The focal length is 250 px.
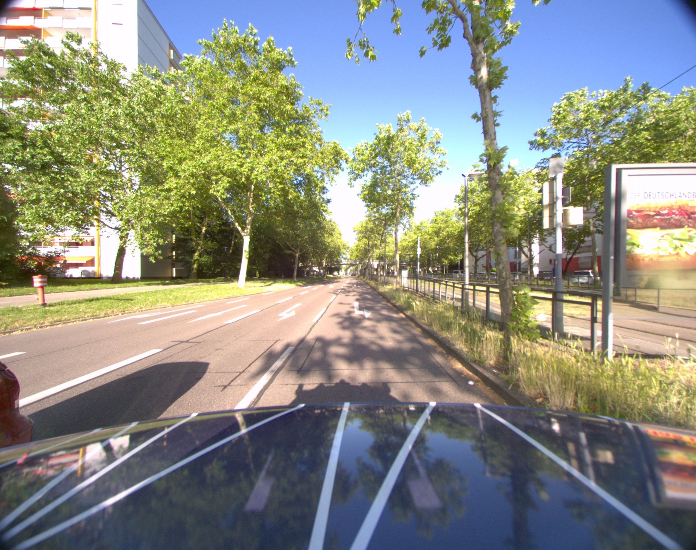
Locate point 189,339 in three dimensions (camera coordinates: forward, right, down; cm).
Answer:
(698, -440, 177)

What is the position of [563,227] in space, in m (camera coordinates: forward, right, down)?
(5.44, 4.59, -1.02)

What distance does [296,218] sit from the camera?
2806 centimetres

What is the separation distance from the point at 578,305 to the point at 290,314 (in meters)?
9.17

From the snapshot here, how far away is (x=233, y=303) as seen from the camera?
15396 millimetres

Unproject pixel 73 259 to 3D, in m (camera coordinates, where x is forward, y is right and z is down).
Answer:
(33.26, -36.33, -2.08)

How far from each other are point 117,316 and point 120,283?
1523 centimetres

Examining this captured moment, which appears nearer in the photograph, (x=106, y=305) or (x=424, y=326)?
(x=424, y=326)

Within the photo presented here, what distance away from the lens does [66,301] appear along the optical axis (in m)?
12.2

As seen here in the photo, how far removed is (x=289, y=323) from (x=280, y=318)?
115cm

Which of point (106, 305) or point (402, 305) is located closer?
point (402, 305)

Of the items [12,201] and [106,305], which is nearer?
[106,305]

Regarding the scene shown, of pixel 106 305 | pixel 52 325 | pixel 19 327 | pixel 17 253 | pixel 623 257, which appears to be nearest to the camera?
pixel 623 257

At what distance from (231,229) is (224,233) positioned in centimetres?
481

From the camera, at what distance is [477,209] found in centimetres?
2662

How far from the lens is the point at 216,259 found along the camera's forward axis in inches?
1421

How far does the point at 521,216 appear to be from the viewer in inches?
167

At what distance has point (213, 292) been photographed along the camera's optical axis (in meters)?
18.5

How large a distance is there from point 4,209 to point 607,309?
25.1 m

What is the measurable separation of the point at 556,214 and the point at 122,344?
11.0m

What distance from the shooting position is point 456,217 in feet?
157

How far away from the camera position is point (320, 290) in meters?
25.7

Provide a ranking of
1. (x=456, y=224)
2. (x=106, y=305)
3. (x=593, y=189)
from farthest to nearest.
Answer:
(x=456, y=224), (x=593, y=189), (x=106, y=305)
